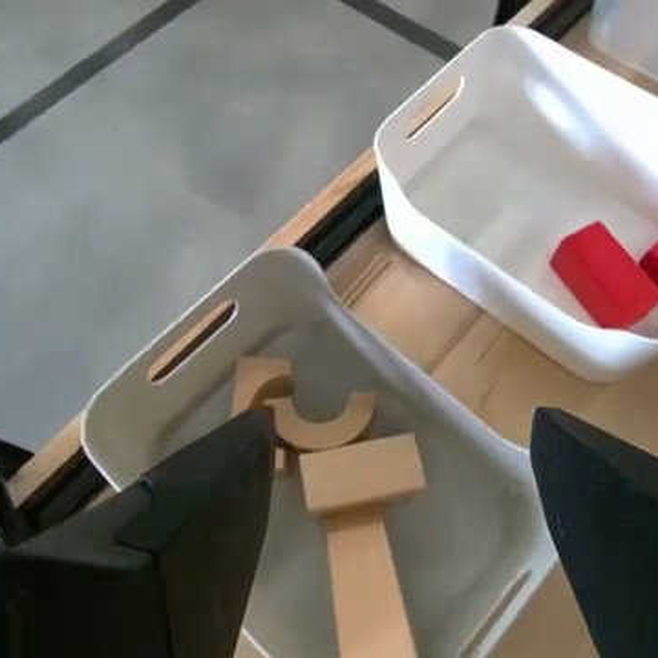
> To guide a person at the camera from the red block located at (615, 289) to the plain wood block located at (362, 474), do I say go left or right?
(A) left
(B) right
(A) left
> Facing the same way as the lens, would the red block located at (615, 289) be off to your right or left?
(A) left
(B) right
(B) right
